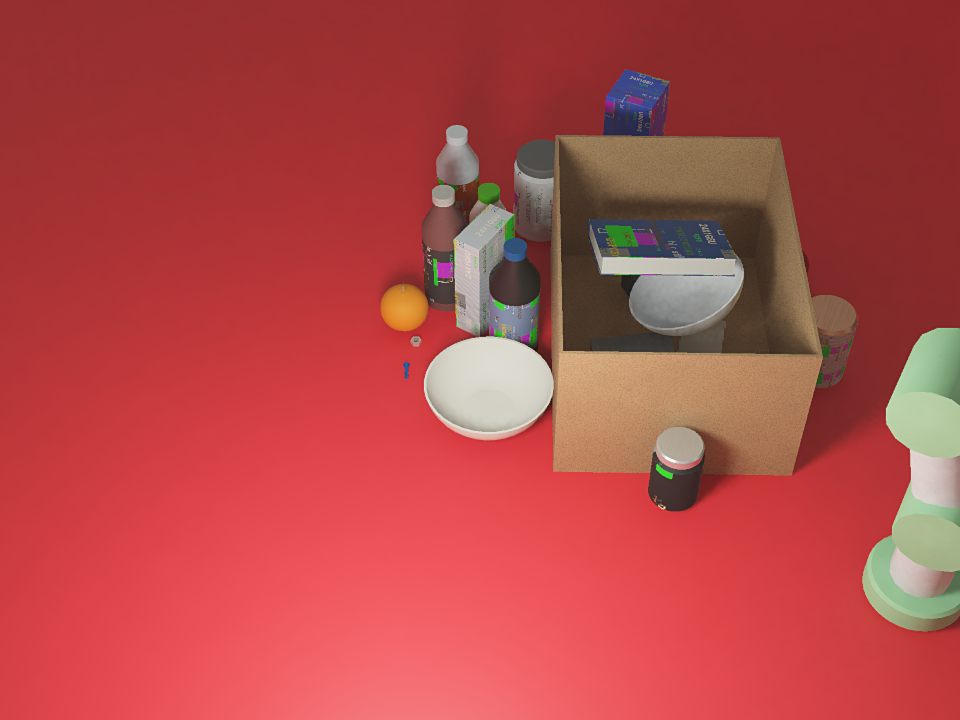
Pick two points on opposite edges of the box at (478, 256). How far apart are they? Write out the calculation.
Physical span ≈ 18.0 cm
Edges: (459, 327), (492, 205)
Span in pixels = √((492 − 459)² + (327 − 205)²) = 126 px
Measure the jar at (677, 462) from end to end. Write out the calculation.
Physical span ≈ 10.7 cm
Edges: (671, 510), (682, 427)
Span in pixels = √((682 − 671)² + (510 − 427)²) = 84 px
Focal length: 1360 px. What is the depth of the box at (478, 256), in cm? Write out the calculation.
Distance = focal length × physical span / span in pixels = 1360 × 18.0 / 126 = 194.3 cm
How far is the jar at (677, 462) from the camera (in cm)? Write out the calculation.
Distance = focal length × physical span / span in pixels = 1360 × 10.7 / 84 = 173.2 cm
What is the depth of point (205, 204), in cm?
206.8
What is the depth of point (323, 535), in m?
1.654
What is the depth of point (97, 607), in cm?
158.7
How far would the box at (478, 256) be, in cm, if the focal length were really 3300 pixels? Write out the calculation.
Distance = focal length × physical span / span in pixels = 3300 × 18.0 / 126 = 471.4 cm
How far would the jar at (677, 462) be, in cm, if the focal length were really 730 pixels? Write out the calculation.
Distance = focal length × physical span / span in pixels = 730 × 10.7 / 84 = 93.0 cm
